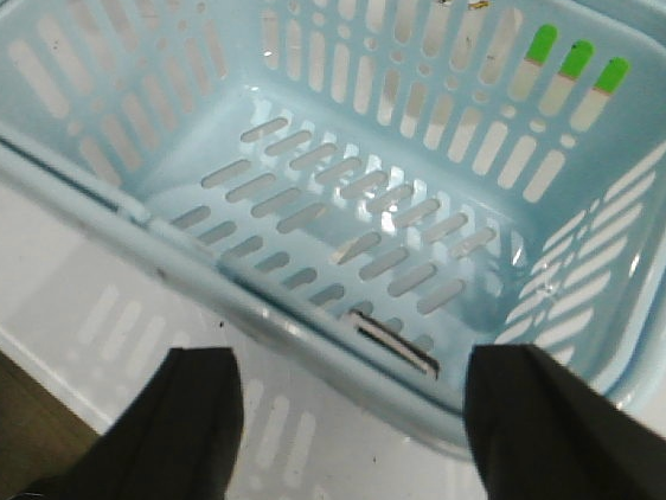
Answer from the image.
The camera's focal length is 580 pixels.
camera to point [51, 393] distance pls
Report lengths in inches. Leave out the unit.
14.3
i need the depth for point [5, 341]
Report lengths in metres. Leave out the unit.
0.374
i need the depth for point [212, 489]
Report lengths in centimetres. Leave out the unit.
8.9
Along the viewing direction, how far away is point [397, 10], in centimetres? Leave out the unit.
33.1
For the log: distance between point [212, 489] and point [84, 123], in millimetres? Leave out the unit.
286
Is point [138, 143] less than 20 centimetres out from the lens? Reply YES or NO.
NO
